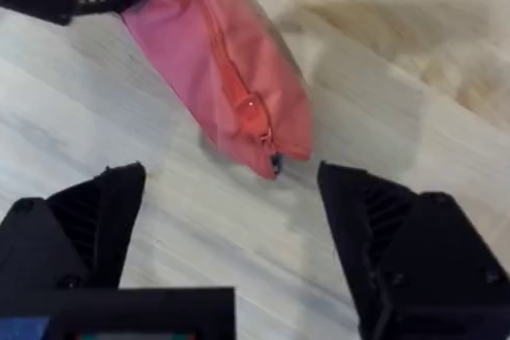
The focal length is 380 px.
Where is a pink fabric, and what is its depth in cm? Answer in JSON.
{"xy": [205, 40], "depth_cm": 26.0}
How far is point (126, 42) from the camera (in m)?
0.350
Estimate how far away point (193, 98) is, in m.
0.286
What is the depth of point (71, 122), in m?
0.381
